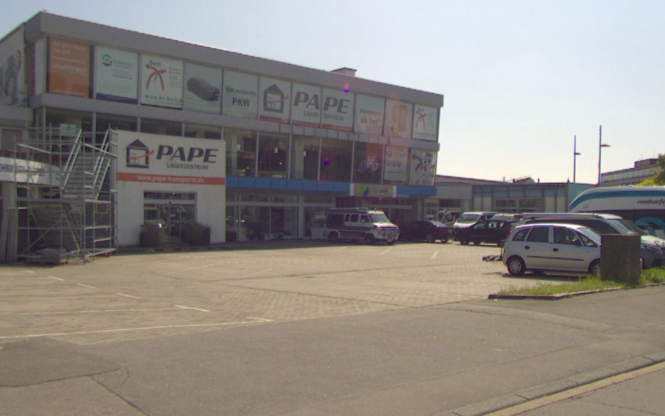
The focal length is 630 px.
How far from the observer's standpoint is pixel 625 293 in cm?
1368

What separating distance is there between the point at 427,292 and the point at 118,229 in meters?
20.3

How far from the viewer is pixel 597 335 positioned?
9.22 meters

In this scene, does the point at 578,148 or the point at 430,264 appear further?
the point at 578,148

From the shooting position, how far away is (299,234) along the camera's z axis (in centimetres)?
4262

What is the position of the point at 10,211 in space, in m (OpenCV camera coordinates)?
(-11.85, 0.11, 22.70)

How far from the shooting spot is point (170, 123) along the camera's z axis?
35.3 metres

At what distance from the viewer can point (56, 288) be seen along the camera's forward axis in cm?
1587

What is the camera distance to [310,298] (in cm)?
1369

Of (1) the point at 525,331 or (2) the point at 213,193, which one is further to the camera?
(2) the point at 213,193

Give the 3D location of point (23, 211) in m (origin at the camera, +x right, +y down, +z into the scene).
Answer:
(-11.85, 0.14, 23.67)

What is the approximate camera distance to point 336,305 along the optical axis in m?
12.5

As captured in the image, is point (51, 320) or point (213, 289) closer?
point (51, 320)

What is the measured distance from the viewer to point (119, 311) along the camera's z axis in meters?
11.8

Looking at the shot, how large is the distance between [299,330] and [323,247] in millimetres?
27394

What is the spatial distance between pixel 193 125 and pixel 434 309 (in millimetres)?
28845

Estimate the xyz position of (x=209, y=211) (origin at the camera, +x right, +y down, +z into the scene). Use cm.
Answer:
(-678, 19, 3439)

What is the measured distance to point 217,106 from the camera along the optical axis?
1422 inches

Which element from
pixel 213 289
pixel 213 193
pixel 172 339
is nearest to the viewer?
pixel 172 339

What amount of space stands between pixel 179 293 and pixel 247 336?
25.6ft

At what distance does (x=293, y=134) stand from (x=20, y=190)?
697 inches

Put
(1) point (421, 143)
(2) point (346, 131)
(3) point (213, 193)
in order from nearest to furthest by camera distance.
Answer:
(3) point (213, 193), (2) point (346, 131), (1) point (421, 143)

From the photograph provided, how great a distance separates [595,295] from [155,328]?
8676mm
